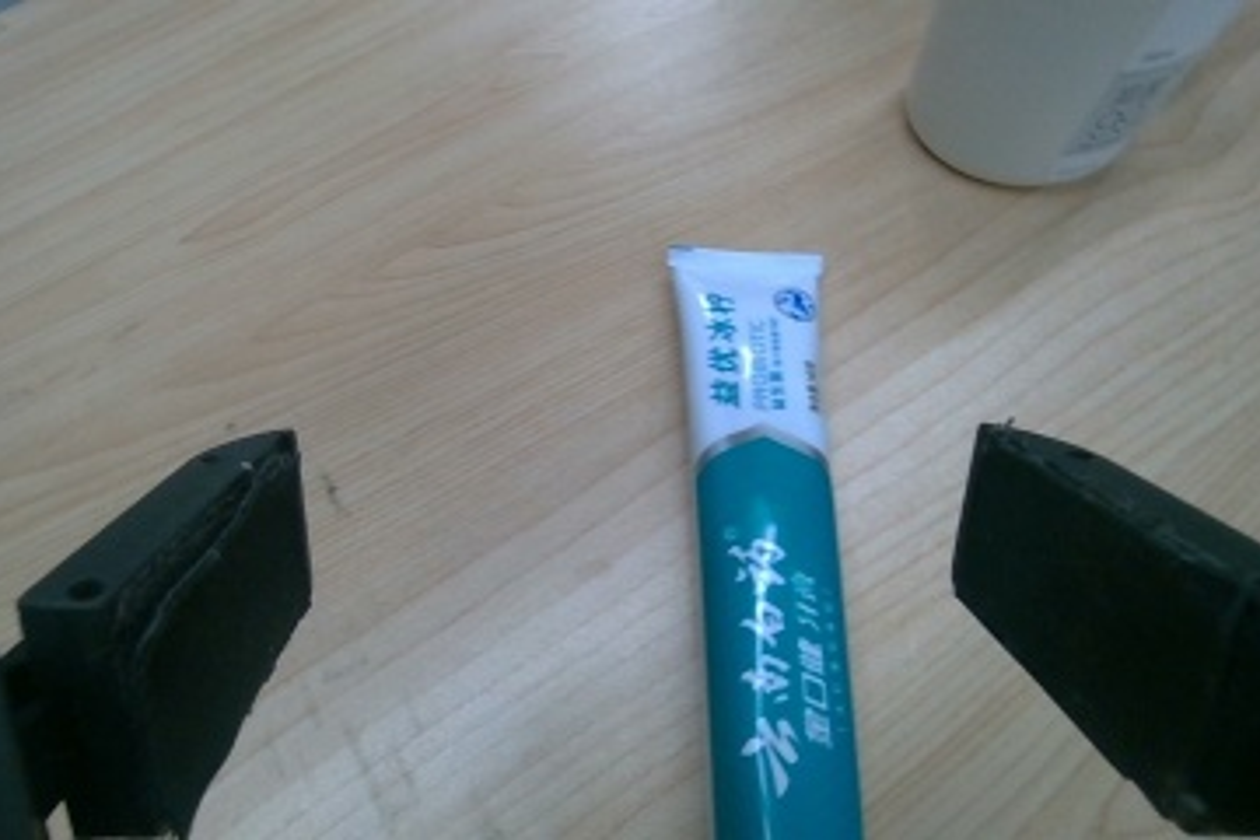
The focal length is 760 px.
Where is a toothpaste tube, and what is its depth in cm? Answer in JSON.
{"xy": [764, 526], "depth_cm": 17.9}
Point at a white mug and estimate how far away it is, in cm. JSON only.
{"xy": [1065, 82], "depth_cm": 20.1}
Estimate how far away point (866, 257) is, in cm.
23.5
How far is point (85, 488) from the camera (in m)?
0.229
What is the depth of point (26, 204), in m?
0.285
